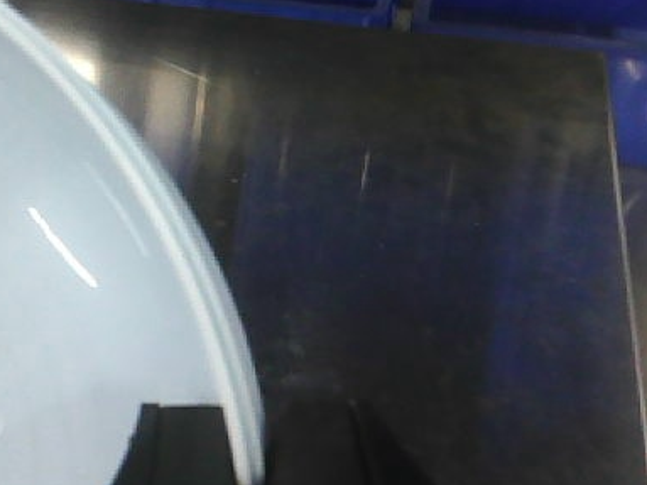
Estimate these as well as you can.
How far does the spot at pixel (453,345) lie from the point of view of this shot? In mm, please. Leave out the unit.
340
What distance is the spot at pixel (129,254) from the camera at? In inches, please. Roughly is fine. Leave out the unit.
6
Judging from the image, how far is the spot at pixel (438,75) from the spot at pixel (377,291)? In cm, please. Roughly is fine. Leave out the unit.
18
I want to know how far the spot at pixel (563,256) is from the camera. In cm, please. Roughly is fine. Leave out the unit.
38
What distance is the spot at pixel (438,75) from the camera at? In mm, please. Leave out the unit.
483
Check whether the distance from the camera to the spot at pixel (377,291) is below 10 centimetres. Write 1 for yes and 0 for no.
0
